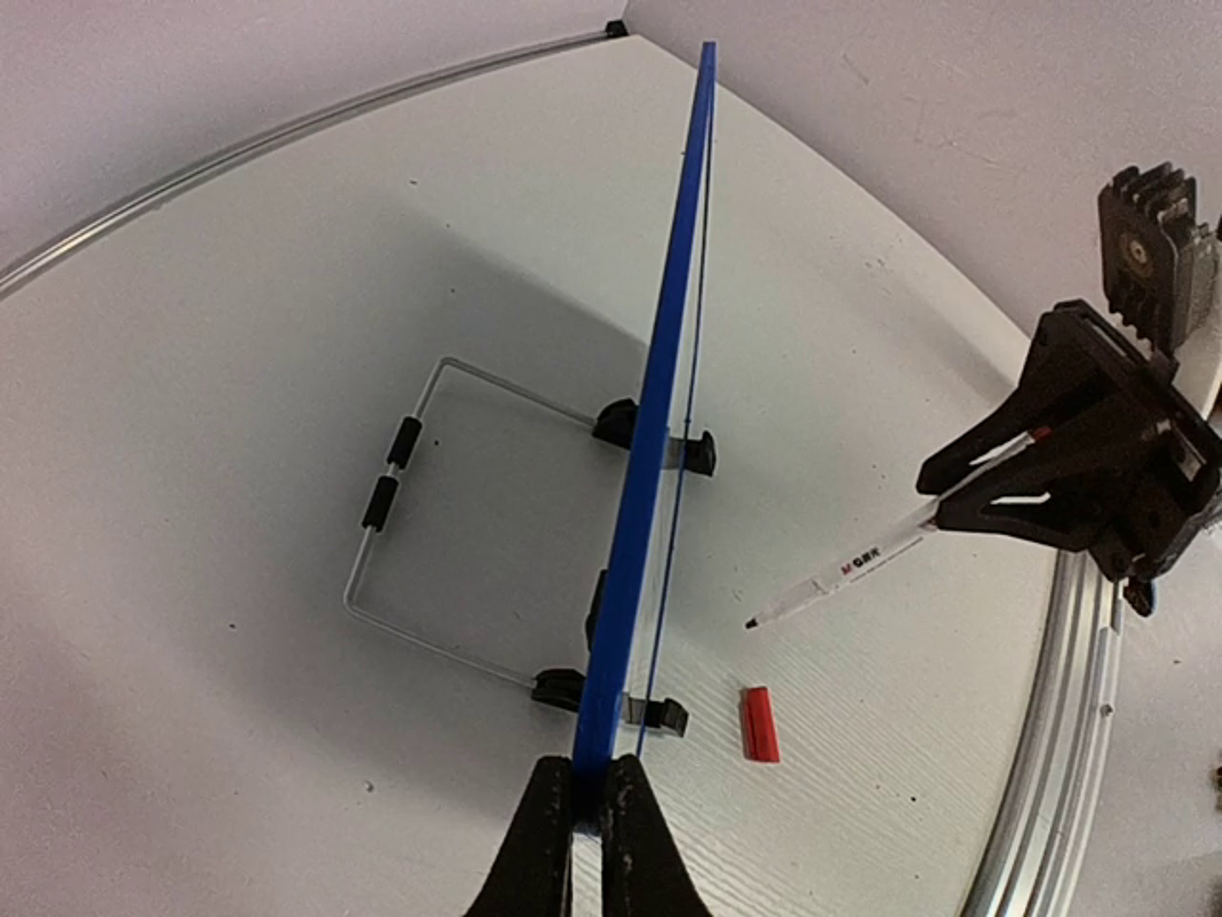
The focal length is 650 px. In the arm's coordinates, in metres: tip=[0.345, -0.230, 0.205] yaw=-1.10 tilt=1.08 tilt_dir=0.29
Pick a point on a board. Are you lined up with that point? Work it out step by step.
Board: pixel (653, 411)
Where the gripper would land, going straight down: (454, 811)
Gap right in the picture ~ 0.007 m
Gap up in the picture ~ 0.062 m
Picture right, in the arm's axes = (cos(yaw), sin(yaw)) = (cos(-1.10), sin(-1.10)) = (0.454, -0.891)
Picture up, in the arm's axes = (-sin(yaw), cos(yaw)) = (0.891, 0.454)
Move = gap right * picture right + gap up * picture up = 0.007 * (0.454, -0.891) + 0.062 * (0.891, 0.454) = (0.058, 0.022) m
Goal = tip + move = (0.345, -0.230) + (0.058, 0.022) = (0.403, -0.208) m
Length of the move = sqrt(0.058**2 + 0.022**2) = 0.062 m
Lined up (within 0.02 m)? 0.062 >= 0.02, so no
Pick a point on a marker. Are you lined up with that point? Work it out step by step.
Marker: pixel (860, 562)
Where the gripper would land, going straight down: (454, 811)
Gap right in the picture ~ 0.120 m
Gap up in the picture ~ 0.078 m
Picture right, in the arm's axes = (cos(yaw), sin(yaw)) = (cos(-1.10), sin(-1.10)) = (0.454, -0.891)
Picture up, in the arm's axes = (-sin(yaw), cos(yaw)) = (0.891, 0.454)
Move = gap right * picture right + gap up * picture up = 0.120 * (0.454, -0.891) + 0.078 * (0.891, 0.454) = (0.124, -0.072) m
Goal = tip + move = (0.345, -0.230) + (0.124, -0.072) = (0.469, -0.302) m
Length of the move = sqrt(0.124**2 + (-0.072)**2) = 0.143 m
Lined up (within 0.02 m)? 0.143 >= 0.02, so no
